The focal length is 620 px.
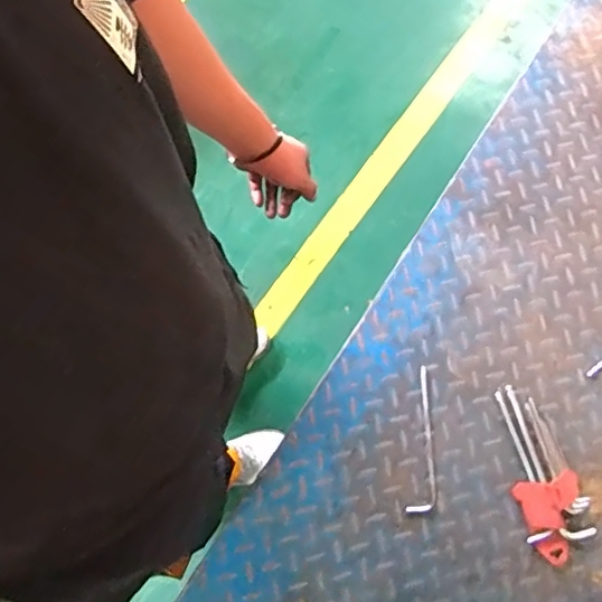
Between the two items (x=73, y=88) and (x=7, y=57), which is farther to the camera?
(x=73, y=88)

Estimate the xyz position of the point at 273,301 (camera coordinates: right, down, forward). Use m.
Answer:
(-0.072, 0.001, 1.627)

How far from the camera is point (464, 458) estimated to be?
2.670 ft

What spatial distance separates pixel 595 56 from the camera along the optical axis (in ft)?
3.25

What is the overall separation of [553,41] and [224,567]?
36.68 inches

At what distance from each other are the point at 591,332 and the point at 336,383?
1.173 feet

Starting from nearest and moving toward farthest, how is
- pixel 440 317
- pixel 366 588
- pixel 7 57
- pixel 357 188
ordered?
1. pixel 7 57
2. pixel 366 588
3. pixel 440 317
4. pixel 357 188

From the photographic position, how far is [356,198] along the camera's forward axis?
1.74 metres

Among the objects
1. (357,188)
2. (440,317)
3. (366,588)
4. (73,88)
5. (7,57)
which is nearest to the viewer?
(7,57)

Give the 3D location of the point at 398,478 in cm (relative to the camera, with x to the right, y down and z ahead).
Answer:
(12.5, 22.7, 80.2)

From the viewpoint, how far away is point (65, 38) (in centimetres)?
22.6

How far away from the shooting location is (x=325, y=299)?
162.3 cm

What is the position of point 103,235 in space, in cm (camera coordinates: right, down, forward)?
(-8.2, -2.7, 25.7)

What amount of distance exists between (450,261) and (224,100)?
1.402 feet

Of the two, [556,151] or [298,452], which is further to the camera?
[556,151]

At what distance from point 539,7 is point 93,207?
206.4 centimetres

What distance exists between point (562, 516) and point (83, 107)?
75.4cm

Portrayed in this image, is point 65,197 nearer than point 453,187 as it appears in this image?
Yes

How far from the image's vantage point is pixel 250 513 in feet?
2.58

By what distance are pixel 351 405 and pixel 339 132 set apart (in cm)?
115.6

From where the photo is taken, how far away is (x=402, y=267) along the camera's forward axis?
0.86 meters

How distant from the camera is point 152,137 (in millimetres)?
293

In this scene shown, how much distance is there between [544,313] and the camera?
0.86 metres
